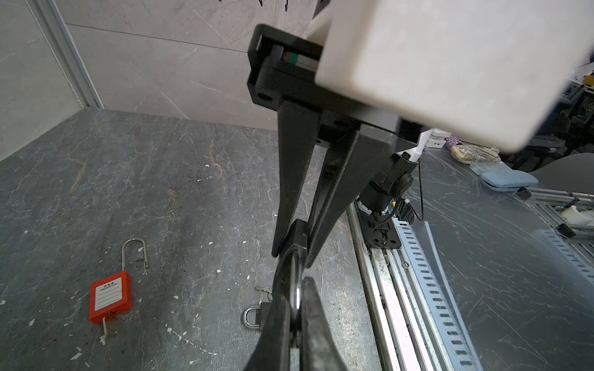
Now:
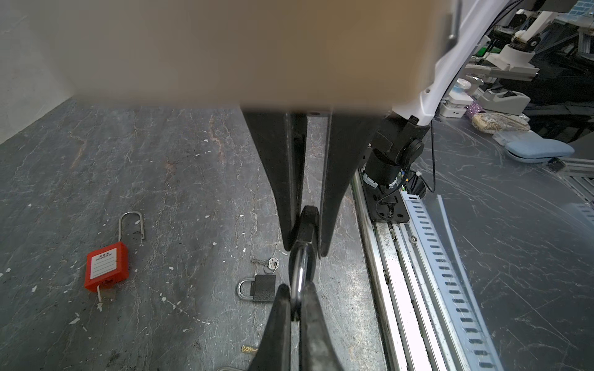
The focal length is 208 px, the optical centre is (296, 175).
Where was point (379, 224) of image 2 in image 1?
[374, 250]
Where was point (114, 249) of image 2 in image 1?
[119, 279]
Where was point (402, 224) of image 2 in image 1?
[395, 250]
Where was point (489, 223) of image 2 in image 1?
[471, 248]
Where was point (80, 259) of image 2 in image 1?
[81, 289]
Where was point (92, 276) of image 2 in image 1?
[97, 308]
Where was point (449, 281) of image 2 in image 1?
[439, 305]
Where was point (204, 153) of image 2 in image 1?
[206, 179]
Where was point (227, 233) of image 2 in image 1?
[231, 260]
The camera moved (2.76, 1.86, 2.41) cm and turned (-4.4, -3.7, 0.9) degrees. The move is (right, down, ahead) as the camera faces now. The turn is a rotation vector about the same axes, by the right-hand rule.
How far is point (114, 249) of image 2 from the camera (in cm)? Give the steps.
Same point in image 1: (119, 279)
Lens distortion: small, but non-square pixels can throw off triangulation
Depth ≈ 28.3 cm
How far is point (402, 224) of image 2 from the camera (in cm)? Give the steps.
Same point in image 1: (395, 250)
Lens distortion: small
Corrected for the turn = (395, 250) rotated by (4.4, 3.7, -0.9) degrees = (410, 233)
Disparity in y = 233 − 224 = 9 px, too small to triangulate
Depth ≈ 37.2 cm
